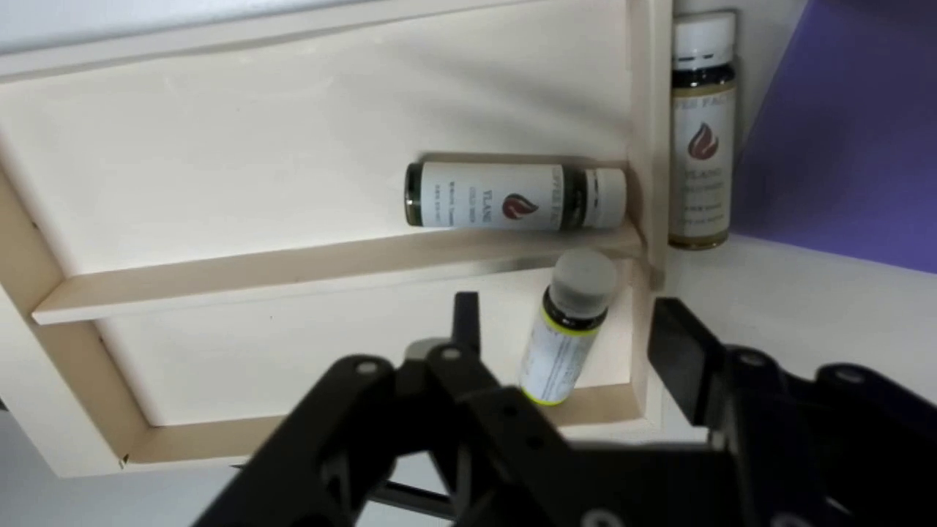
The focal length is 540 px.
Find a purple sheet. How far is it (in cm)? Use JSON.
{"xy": [837, 163], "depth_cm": 19.9}
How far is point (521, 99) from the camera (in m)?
0.190
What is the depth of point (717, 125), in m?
0.173
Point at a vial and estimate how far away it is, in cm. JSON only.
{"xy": [704, 31], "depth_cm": 16.2}
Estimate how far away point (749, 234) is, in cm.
21.5
